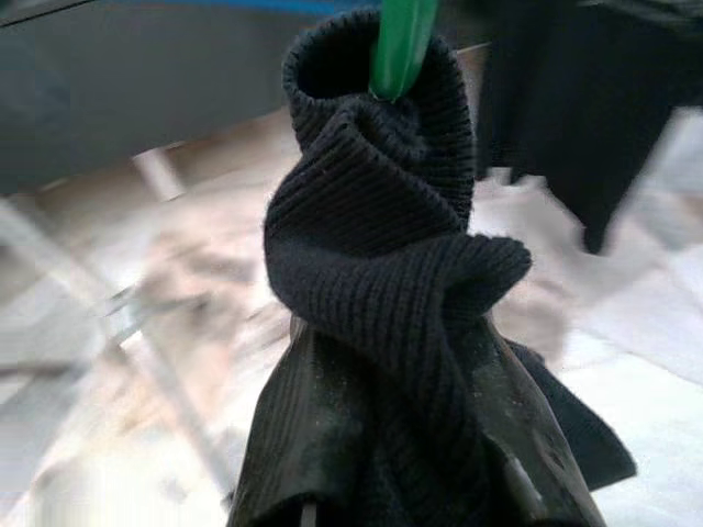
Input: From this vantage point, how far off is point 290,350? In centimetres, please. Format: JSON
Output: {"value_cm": 6.8}
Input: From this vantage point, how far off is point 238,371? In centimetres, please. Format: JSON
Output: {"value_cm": 86.4}
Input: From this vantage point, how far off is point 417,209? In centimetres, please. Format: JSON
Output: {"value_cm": 6.9}
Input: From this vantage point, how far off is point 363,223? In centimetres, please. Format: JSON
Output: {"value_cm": 7.0}
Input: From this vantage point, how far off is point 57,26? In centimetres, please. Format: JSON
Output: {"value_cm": 80.6}
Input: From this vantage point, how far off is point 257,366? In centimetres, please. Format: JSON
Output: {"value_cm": 86.7}
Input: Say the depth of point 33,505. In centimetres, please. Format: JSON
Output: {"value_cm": 76.8}
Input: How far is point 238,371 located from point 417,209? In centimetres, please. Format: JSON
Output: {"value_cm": 85.7}
